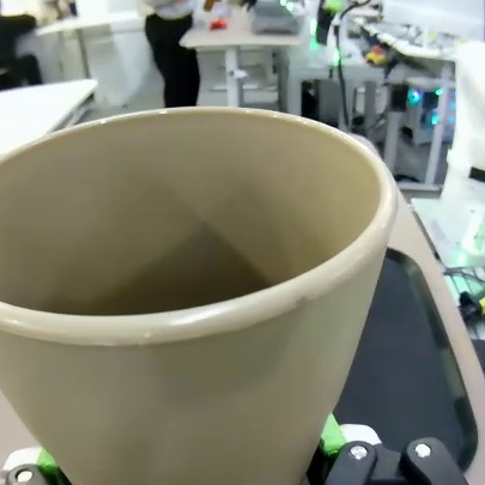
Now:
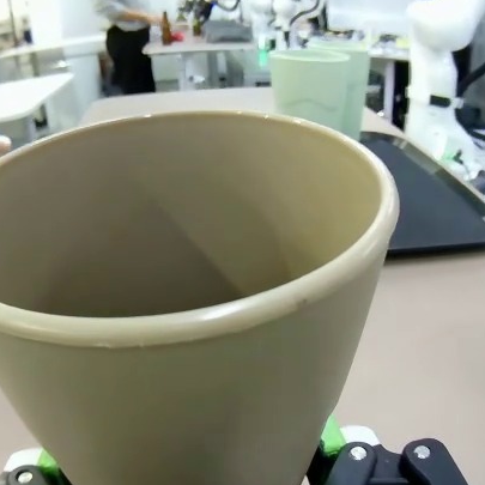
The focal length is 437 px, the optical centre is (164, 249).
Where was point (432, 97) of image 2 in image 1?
[473, 170]
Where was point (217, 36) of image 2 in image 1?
[261, 27]
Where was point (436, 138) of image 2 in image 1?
[471, 215]
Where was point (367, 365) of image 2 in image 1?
out of view
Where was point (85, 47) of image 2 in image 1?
[133, 23]
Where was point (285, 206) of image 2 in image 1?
moved
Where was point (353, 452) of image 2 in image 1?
on the gripper
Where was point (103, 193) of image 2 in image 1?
moved
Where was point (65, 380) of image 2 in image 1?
on the gripper
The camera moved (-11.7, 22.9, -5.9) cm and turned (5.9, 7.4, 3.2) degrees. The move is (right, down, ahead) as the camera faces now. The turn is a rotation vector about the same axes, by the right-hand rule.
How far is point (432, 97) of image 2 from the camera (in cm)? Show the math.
Match in image 1: (473, 170)
Lens distortion: too large to triangulate
Depth ≈ 79.1 cm
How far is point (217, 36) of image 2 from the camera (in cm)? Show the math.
Match in image 1: (261, 27)
Lens distortion: too large to triangulate
Depth ≈ 215.3 cm
